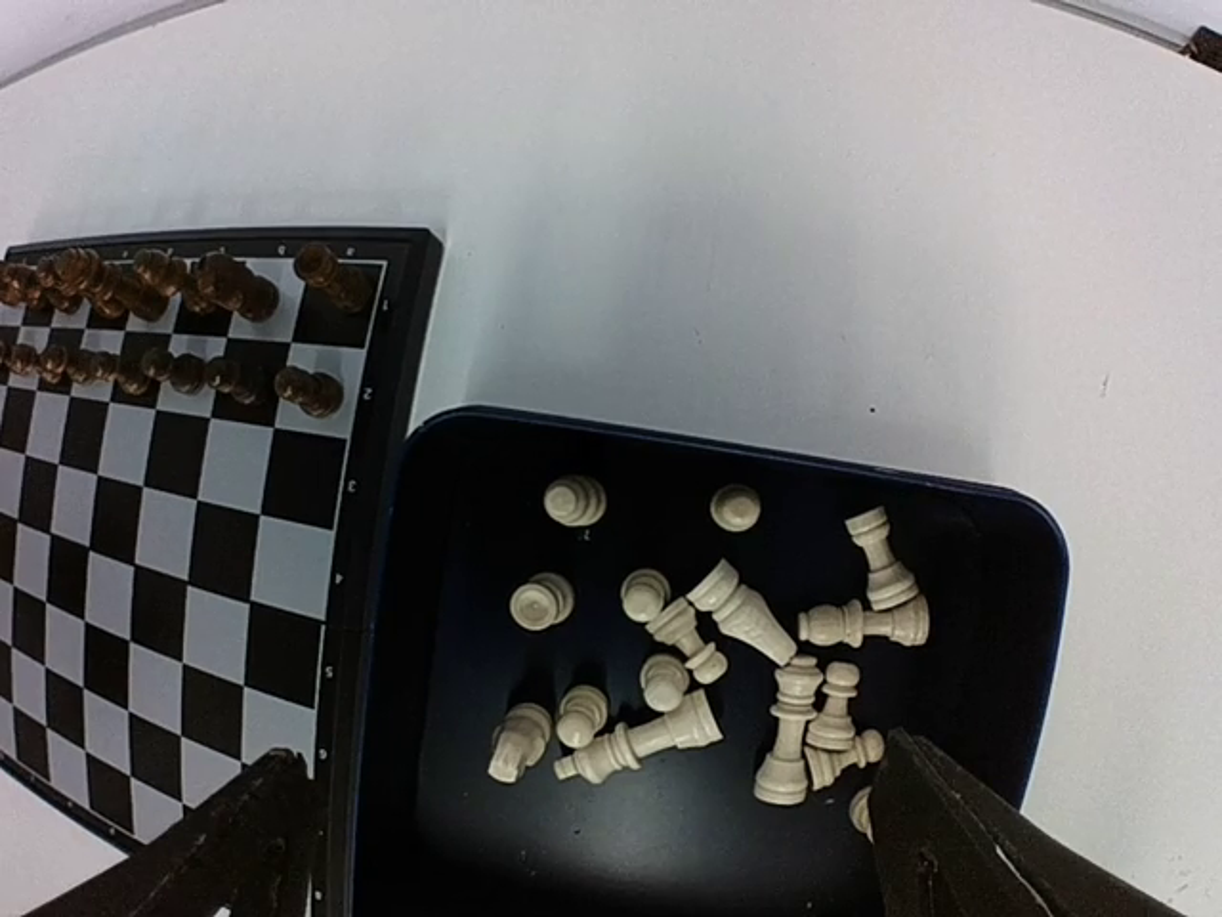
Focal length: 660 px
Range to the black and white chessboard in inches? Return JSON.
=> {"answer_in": 8.5}
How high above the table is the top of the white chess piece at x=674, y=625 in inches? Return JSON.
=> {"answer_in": 0.7}
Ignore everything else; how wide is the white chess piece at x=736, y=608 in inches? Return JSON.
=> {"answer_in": 0.5}
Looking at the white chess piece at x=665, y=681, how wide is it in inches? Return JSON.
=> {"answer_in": 0.6}
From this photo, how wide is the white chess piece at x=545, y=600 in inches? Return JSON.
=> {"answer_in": 0.8}
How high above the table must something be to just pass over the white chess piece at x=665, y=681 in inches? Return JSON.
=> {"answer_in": 0.6}
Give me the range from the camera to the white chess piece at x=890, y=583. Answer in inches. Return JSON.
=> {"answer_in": 7.4}
